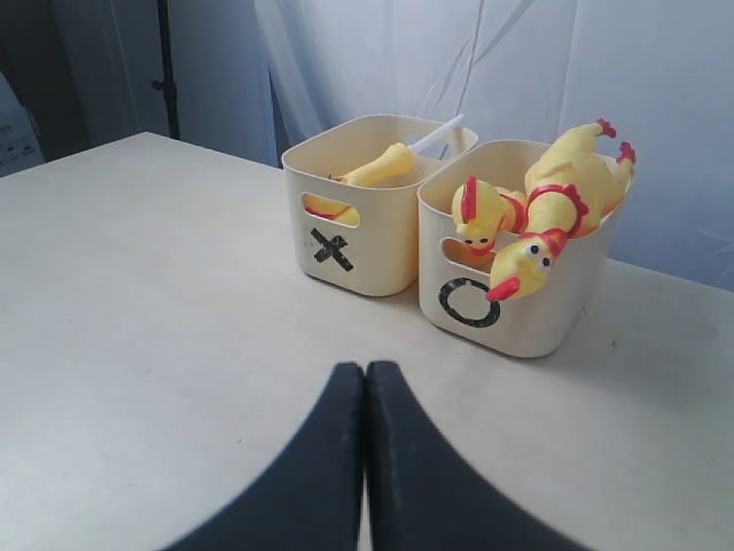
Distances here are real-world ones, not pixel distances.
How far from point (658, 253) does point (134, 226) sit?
2.499ft

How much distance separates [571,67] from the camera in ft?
2.631

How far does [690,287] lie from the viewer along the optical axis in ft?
2.241

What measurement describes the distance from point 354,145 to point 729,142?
47.9 cm

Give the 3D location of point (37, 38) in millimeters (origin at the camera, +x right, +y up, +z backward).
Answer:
(-966, 627, -1679)

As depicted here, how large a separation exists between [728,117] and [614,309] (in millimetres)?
295

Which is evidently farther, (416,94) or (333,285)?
(416,94)

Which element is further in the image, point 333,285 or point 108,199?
point 108,199

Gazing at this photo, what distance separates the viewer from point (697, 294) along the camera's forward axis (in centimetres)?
67.1

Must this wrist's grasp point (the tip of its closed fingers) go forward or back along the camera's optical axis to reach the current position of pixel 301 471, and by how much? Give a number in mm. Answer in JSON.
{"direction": "back", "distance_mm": 43}

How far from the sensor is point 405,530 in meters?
0.062

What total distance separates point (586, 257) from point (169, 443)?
0.400 meters

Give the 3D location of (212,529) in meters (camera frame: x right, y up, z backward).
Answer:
(-0.017, -0.031, -0.063)

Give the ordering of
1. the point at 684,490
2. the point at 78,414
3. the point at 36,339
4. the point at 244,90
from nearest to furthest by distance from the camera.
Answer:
the point at 684,490
the point at 78,414
the point at 36,339
the point at 244,90

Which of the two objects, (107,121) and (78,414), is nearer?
(78,414)

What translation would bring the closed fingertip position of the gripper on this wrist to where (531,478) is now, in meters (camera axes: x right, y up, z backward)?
(0.131, -0.146, -0.328)

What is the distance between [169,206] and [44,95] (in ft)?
3.861

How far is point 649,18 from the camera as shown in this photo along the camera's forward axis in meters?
0.715

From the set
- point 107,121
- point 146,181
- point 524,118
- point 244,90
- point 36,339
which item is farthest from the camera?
point 107,121

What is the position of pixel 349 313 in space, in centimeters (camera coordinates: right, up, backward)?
(-1.8, -7.0, -63.1)

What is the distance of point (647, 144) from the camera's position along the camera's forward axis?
78.3 centimetres

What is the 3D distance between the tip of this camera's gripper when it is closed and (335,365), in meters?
0.443

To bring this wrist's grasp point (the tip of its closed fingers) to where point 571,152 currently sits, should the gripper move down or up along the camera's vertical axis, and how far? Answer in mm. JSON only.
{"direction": "up", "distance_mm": 124}

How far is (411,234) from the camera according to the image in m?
0.615

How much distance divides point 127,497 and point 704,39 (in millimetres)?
780

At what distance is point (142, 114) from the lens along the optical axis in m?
1.578

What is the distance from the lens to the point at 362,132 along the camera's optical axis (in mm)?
789
